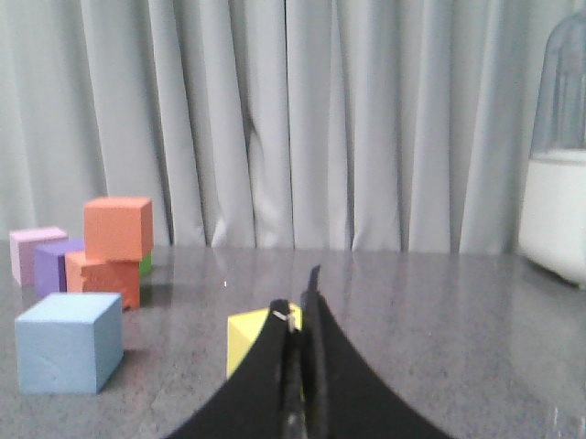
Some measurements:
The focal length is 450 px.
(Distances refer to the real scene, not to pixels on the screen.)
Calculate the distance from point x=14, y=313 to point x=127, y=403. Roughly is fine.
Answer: 0.25m
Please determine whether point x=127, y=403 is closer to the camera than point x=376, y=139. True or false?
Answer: true
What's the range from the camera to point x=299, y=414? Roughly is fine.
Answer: 0.10m
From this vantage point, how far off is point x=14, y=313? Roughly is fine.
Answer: 0.51m
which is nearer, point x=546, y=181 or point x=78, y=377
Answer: point x=78, y=377
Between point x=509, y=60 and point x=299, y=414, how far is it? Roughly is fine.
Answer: 0.78m
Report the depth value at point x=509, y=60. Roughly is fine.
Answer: 0.73m
